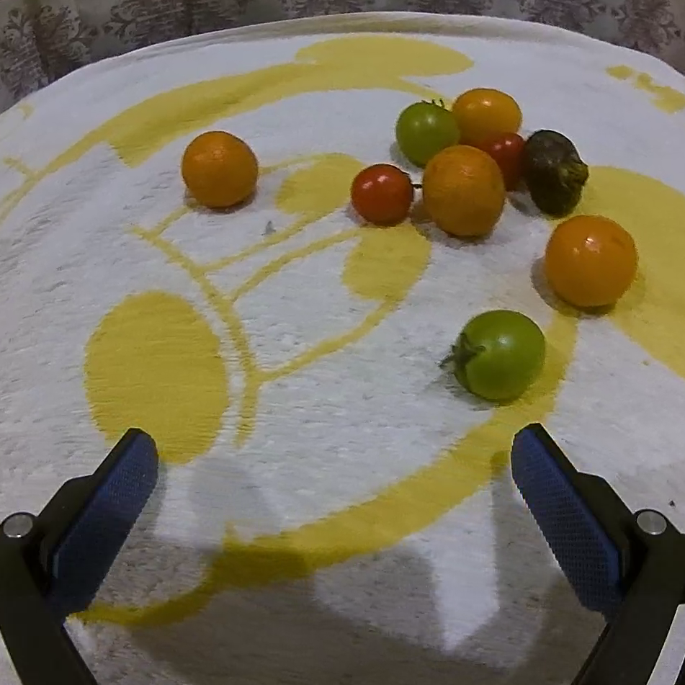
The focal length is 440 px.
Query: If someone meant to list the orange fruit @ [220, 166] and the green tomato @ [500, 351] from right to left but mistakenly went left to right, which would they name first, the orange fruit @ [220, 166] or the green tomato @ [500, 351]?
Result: The orange fruit.
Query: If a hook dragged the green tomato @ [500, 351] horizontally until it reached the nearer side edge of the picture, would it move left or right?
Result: Right.
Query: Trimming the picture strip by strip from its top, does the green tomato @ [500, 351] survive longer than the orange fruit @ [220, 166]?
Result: Yes.
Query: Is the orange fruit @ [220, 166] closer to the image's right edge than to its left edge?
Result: No.
